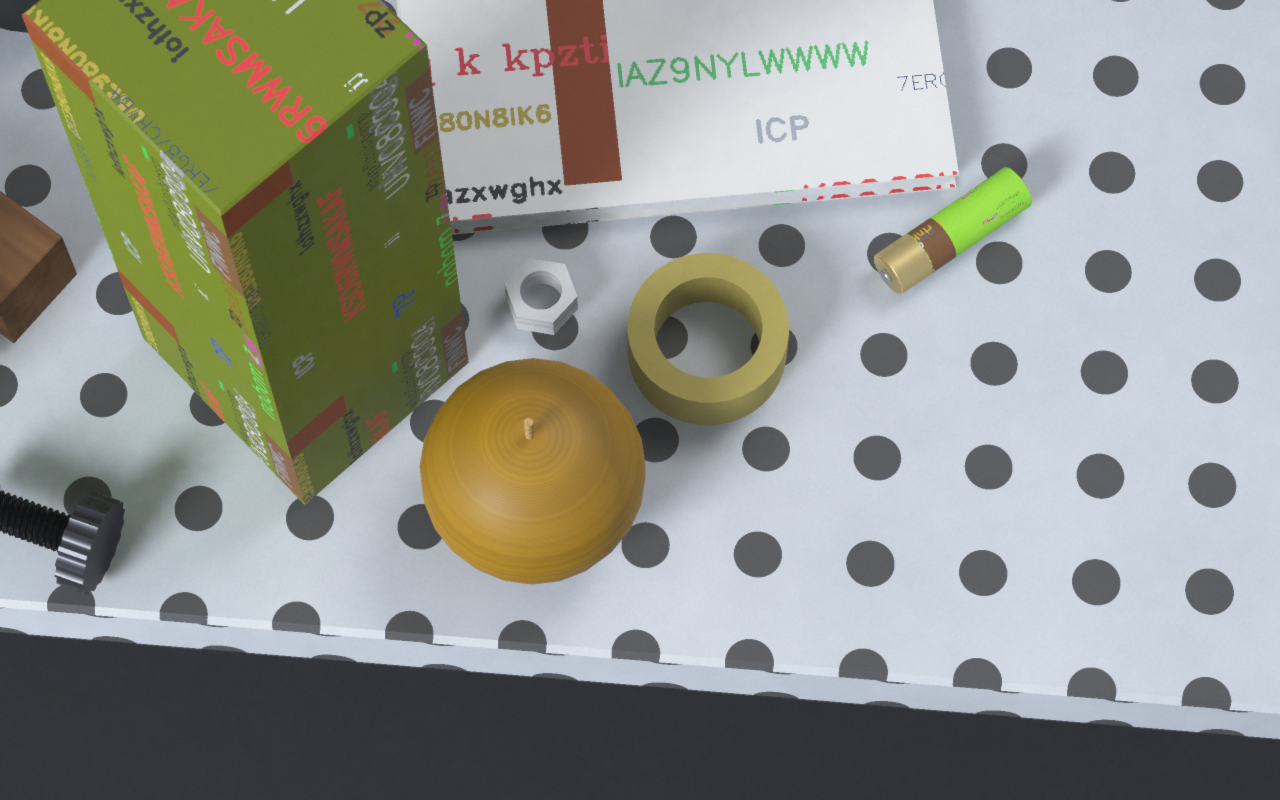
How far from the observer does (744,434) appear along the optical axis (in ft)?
3.204

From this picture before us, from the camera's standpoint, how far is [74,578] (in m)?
0.940

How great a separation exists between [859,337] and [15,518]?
10.04 inches

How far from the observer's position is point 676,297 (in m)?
0.981

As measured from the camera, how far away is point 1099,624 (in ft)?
3.135

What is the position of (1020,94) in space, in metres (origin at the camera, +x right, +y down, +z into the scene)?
(0.118, -0.095, 1.017)

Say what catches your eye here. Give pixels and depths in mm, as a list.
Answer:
- battery (952, 230): 985 mm

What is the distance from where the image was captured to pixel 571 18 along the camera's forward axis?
1.015m

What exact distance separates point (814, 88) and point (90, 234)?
22.5 cm

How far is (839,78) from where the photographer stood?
1.008 metres

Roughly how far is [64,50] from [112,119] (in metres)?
0.020

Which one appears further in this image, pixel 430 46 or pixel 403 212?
pixel 430 46

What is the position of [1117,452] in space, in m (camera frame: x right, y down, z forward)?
(0.142, 0.016, 0.975)

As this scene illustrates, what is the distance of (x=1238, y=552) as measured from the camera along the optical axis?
964 millimetres

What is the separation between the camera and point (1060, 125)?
3.324 feet

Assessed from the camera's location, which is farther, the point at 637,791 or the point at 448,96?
the point at 637,791

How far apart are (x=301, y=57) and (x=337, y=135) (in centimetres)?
2.0

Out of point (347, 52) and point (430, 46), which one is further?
point (430, 46)
